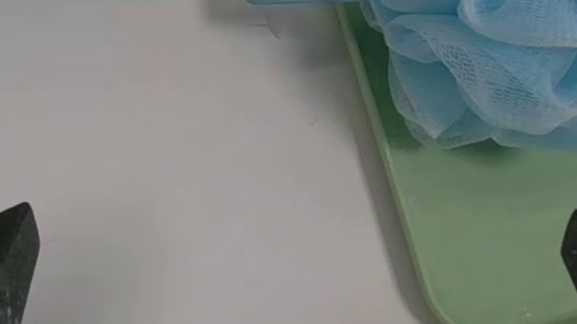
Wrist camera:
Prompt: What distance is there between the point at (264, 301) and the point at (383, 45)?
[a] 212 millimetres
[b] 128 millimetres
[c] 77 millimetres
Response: [b]

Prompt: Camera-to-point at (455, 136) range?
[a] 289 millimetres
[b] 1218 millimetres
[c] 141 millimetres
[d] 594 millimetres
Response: [a]

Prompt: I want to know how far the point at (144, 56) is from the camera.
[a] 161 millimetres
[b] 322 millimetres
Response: [b]

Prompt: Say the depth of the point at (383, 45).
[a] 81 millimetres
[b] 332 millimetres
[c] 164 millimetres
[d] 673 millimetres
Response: [b]

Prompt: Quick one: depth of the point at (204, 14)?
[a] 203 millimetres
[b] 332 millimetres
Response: [b]

